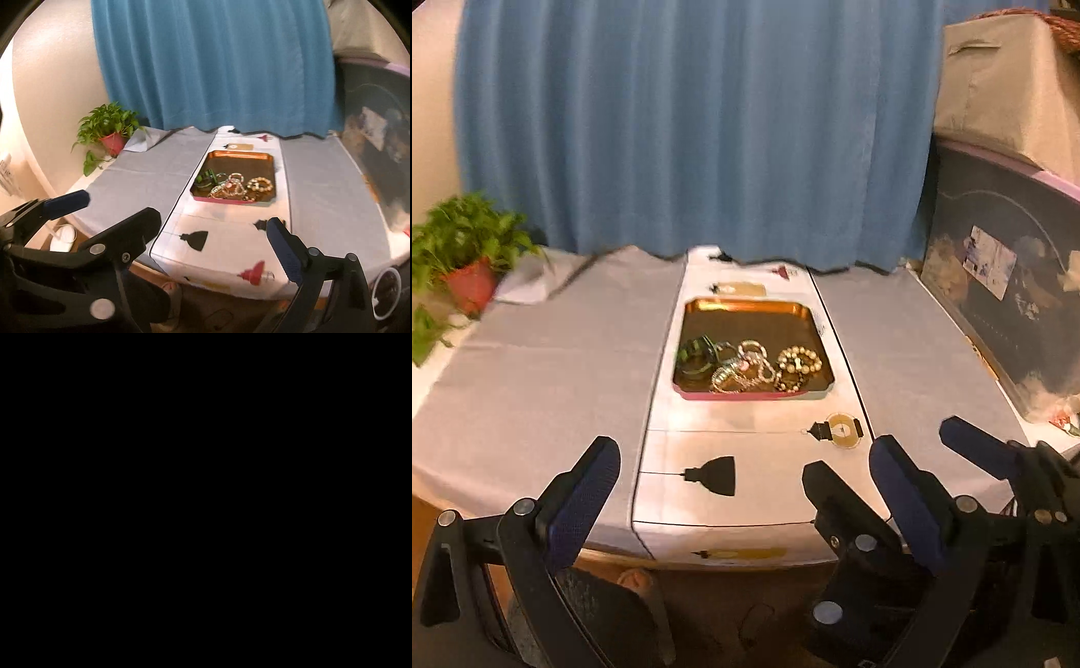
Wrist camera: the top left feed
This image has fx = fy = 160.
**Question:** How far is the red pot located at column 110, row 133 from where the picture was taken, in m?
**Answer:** Roughly 0.723 m.

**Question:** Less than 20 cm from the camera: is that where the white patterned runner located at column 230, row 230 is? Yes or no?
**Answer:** No.

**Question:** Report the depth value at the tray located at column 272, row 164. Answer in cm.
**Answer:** Roughly 53.3 cm.

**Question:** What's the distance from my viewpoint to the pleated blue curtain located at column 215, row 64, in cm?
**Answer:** Roughly 61.8 cm.

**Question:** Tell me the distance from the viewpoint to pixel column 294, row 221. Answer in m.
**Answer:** Roughly 0.335 m.

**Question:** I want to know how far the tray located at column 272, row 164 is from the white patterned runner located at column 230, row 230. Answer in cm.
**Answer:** Roughly 30.5 cm.

